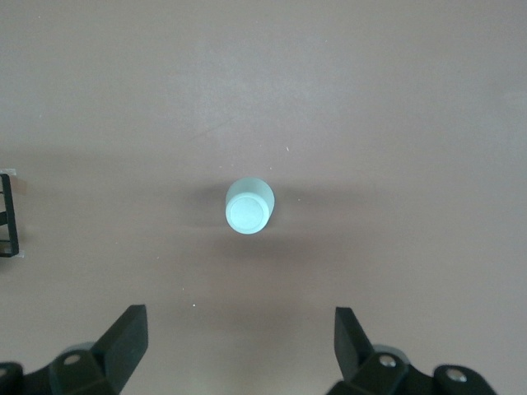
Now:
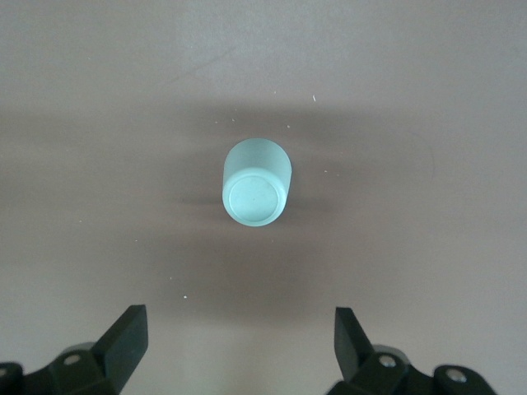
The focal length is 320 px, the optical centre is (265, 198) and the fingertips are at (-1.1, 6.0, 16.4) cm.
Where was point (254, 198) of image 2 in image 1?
[247, 213]
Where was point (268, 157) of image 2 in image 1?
[256, 186]
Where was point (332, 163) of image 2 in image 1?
[303, 193]
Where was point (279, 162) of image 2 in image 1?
[264, 190]
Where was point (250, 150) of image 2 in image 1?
[244, 182]
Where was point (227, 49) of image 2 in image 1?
[228, 119]
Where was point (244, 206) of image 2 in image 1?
[240, 219]
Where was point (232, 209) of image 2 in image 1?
[232, 221]
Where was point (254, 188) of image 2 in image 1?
[247, 206]
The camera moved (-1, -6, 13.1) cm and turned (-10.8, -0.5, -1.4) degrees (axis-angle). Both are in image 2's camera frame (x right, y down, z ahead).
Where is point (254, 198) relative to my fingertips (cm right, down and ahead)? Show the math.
Same point in image 1: (247, 213)
Lens distortion: small
Corrected for the turn = (247, 213) rotated by (10.8, 0.5, 1.4) degrees = (250, 152)
Disparity in y = 152 − 198 = -46 px
Pixels from centre = 152 − 198 = -46 px
Depth = (focal length × move down − pixels from centre × move ahead) / disparity = (320 × (-6) − (-46) × 13.1) / (-46) = (-1920 − (-602.6)) / (-46) = -1317.4 / (-46) = 28.6 cm
Right of the camera = (x − centre x) × depth / focal length = (254 − 265) × 28.6 / 320 = -1.0 cm
Down from the camera = (y − centre y) × depth / focal length = (198 − 198) × 28.6 / 320 = 0.0 cm
Offset = (right, down, depth) − fingertips = (-1.0, 0.0, 28.6) − (-1.1, 6.0, 16.4) = (0.1, -6.0, 12.2) cm
Between the fingers? no
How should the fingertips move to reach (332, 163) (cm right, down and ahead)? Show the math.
Same point in image 1: (303, 193)
Lens distortion: small
Corrected for the turn = (303, 193) rotated by (10.8, 0.5, 1.4) degrees = (308, 133)
Disparity in y = 133 − 163 = -30 px
Pixels from centre = 133 − 198 = -65 px
Depth = (focal length × move down − pixels from centre × move ahead) / disparity = (320 × (-6) − (-65) × 13.1) / (-30) = (-1920 − (-851.5)) / (-30) = -1068.5 / (-30) = 35.6 cm
Right of the camera = (x − centre x) × depth / focal length = (332 − 265) × 35.6 / 320 = 7.5 cm
Down from the camera = (y − centre y) × depth / focal length = (163 − 198) × 35.6 / 320 = -3.9 cm
Offset = (right, down, depth) − fingertips = (7.5, -3.9, 35.6) − (-1.1, 6.0, 16.4) = (8.6, -9.9, 19.2) cm
Between the fingers? no
